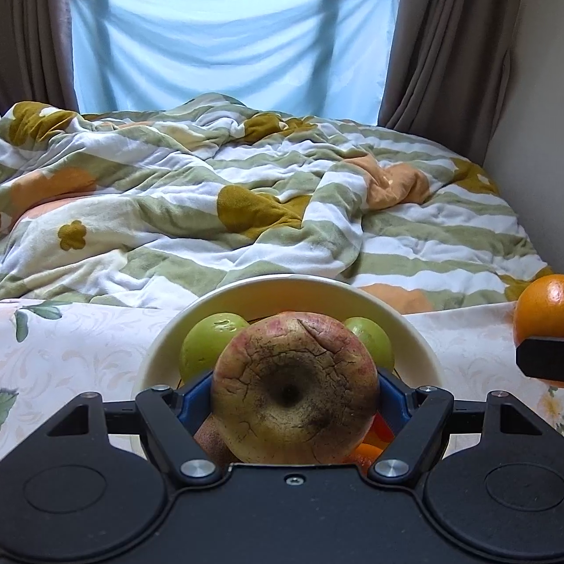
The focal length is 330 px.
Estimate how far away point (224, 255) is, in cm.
54.5
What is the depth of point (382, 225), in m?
0.659
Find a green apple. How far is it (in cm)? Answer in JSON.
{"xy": [205, 342], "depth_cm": 17.7}
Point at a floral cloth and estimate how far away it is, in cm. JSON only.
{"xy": [27, 356], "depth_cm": 20.2}
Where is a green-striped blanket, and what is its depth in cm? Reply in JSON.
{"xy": [127, 209], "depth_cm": 54.2}
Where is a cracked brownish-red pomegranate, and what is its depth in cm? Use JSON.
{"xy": [296, 381], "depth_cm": 11.1}
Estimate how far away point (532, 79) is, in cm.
67.0
